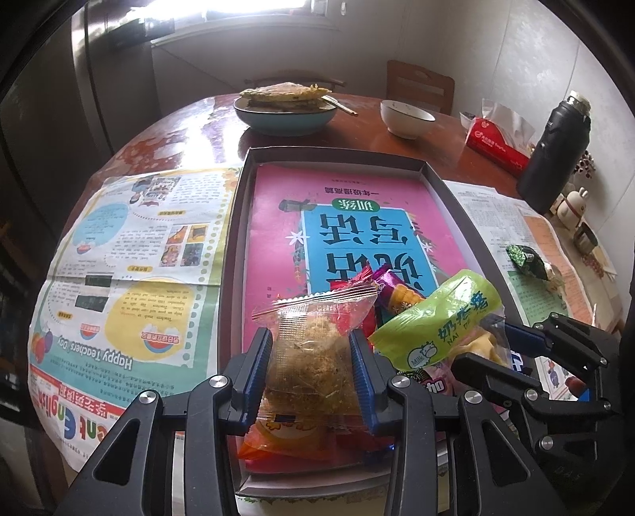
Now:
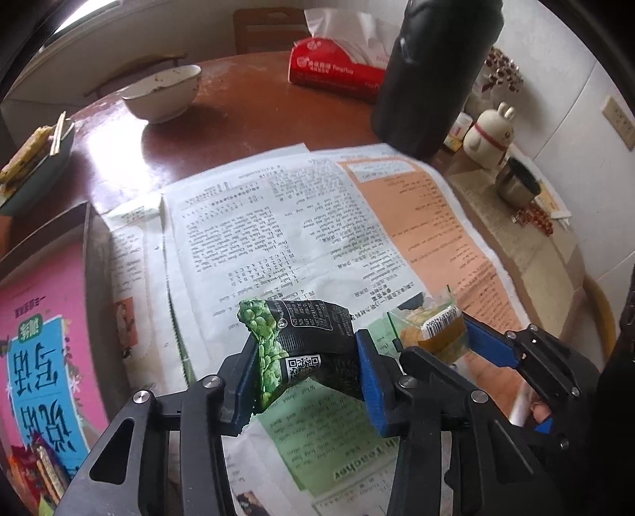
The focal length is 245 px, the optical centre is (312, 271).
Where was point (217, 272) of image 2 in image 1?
[485, 229]
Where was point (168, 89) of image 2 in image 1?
[425, 121]
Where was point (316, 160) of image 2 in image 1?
[504, 199]
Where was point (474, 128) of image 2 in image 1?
[565, 202]
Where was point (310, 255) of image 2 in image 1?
[515, 237]
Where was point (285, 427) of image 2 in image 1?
[523, 297]
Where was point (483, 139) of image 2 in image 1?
[569, 209]
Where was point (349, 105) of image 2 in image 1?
[501, 172]
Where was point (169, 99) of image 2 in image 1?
[421, 126]
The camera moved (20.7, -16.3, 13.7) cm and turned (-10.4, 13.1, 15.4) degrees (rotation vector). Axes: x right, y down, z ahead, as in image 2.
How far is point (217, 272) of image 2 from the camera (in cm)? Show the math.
In image 1: (485, 229)
Lens distortion: too large to triangulate
Estimated depth ≈ 15.8 cm
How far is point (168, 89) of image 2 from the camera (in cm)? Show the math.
In image 1: (425, 121)
Lens distortion: too large to triangulate
Estimated depth ≈ 18.7 cm
